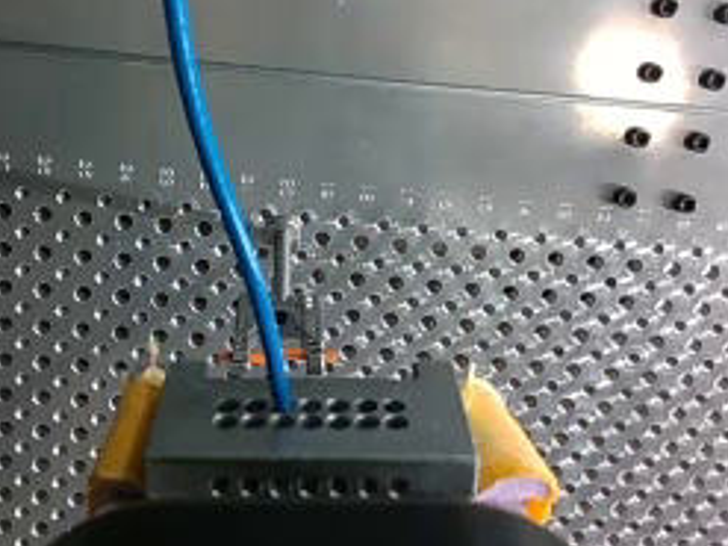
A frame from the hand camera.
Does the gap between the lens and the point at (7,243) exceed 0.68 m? no
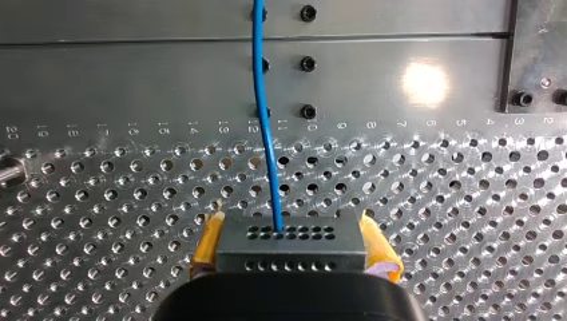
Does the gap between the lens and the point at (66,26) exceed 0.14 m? yes
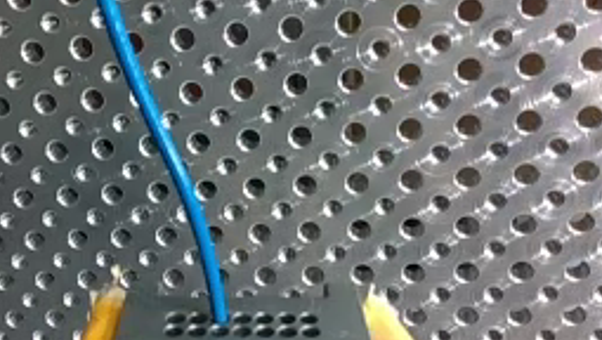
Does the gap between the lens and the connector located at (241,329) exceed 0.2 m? no
